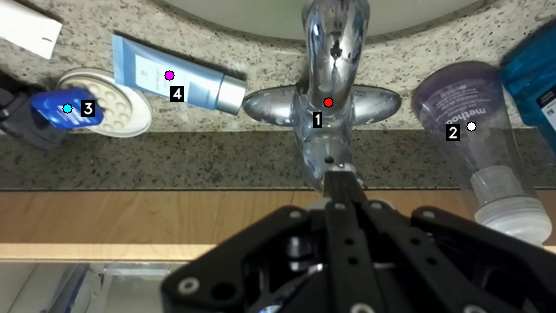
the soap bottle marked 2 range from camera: 26.2 centimetres
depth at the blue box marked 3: 29.7 centimetres
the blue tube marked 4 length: 11.9 centimetres
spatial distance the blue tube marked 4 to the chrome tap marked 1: 14.7 centimetres
